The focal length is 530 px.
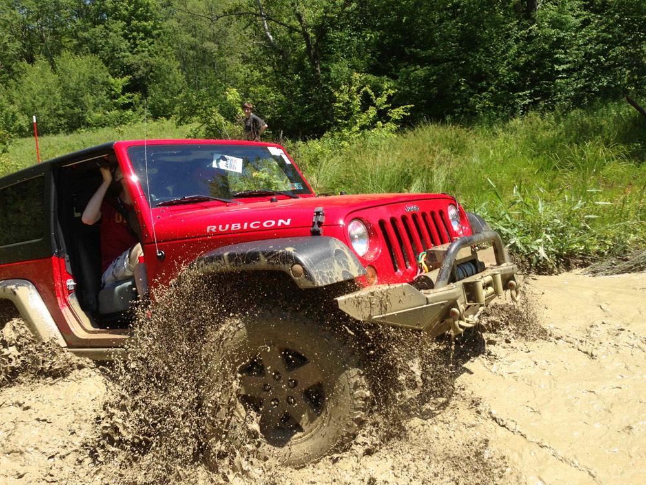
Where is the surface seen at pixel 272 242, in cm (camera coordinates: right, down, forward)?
(-25, 0, 259)

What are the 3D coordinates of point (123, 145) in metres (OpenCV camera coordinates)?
(-1.27, -0.62, 3.35)

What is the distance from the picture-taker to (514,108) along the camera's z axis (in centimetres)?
1488

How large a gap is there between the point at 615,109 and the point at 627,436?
10744 millimetres

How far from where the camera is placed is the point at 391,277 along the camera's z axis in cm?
274

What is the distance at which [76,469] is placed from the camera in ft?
9.37

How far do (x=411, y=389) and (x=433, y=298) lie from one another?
2.33 ft

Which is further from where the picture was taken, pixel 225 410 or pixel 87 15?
pixel 87 15

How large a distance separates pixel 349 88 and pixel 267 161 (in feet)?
37.2

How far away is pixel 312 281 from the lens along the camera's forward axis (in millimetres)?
2320

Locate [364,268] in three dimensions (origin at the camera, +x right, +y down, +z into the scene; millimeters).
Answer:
(204, 128, 2580)

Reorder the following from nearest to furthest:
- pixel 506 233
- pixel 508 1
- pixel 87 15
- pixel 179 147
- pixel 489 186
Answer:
1. pixel 179 147
2. pixel 506 233
3. pixel 489 186
4. pixel 508 1
5. pixel 87 15

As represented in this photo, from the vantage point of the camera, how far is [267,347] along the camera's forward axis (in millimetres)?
2586

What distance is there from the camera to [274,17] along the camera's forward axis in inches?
694

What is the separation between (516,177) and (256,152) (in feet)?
16.3

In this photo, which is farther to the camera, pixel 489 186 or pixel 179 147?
pixel 489 186

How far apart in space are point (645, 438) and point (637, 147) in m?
7.62

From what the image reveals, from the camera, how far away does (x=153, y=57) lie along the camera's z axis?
39.9 meters

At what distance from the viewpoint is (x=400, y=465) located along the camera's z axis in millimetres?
2564

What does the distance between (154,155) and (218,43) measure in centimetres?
4035

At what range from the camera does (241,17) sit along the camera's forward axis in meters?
18.9

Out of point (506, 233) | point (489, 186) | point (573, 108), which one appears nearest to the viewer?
point (506, 233)
